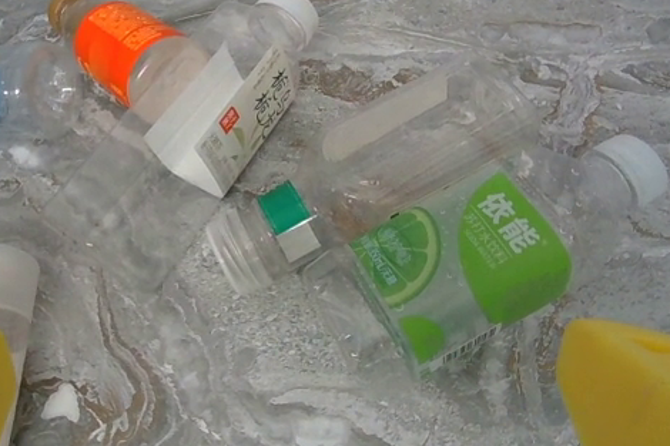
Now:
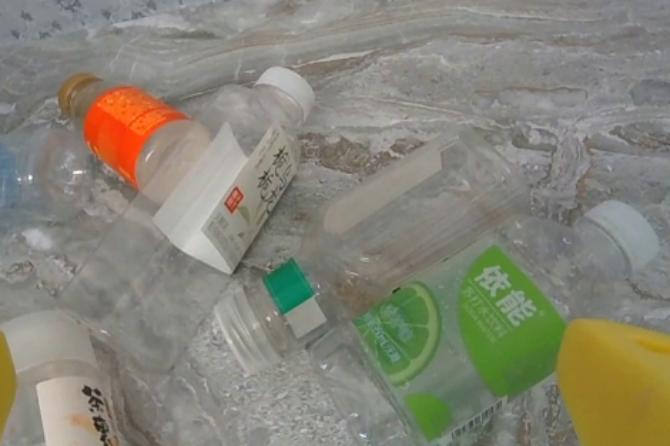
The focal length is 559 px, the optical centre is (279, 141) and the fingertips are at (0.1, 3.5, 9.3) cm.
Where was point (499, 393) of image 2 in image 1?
[494, 319]
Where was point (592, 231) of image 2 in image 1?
[600, 164]
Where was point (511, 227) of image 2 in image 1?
[517, 156]
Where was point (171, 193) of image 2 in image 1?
[164, 112]
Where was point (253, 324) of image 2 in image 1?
[245, 244]
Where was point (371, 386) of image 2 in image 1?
[365, 309]
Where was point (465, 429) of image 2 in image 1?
[456, 354]
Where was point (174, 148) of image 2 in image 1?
[169, 66]
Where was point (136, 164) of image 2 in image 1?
[128, 81]
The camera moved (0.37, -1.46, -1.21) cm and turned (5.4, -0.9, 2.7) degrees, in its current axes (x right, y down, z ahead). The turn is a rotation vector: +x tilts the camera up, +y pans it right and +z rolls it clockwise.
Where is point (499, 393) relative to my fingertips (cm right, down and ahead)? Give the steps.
Same point in image 1: (494, 319)
Lens distortion: small
Corrected for the turn = (494, 319) rotated by (-5.4, 0.9, -2.7) degrees = (522, 369)
Disparity in y = 369 − 393 = -24 px
Pixels from centre = 369 − 141 = 228 px
Depth = (focal length × move down − pixels from centre × move ahead) ÷ disparity = (559 × (-1.46) − 228 × (-1.21)) ÷ (-24) = (-816.14 − (-275.88)) ÷ (-24) = -540.26 ÷ (-24) = 22.5 cm
Right of the camera ≈ 9.0 cm
Down from the camera ≈ 10.3 cm
Offset = (right, down, depth) − fingertips = (9.0, 10.3, 22.5) − (0.1, 3.5, 9.3) = (8.9, 6.8, 13.2) cm
Is that point where the fingertips would close? no
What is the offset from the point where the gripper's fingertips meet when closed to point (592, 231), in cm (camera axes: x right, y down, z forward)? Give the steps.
Same point in image 1: (600, 164)
Lens distortion: small
Corrected for the turn = (600, 164) rotated by (-5.4, 0.9, -2.7) degrees = (616, 202)
Disparity in y = 202 − 231 = -29 px
Pixels from centre = 202 − 141 = 61 px
Depth = (focal length × move down − pixels from centre × move ahead) ÷ disparity = (559 × (-1.46) − 61 × (-1.21)) ÷ (-29) = (-816.14 − (-73.81)) ÷ (-29) = -742.33 ÷ (-29) = 25.6 cm
Right of the camera ≈ 14.5 cm
Down from the camera ≈ 4.2 cm
Offset = (right, down, depth) − fingertips = (14.5, 4.2, 25.6) − (0.1, 3.5, 9.3) = (14.4, 0.7, 16.3) cm
Is that point where the fingertips would close? no
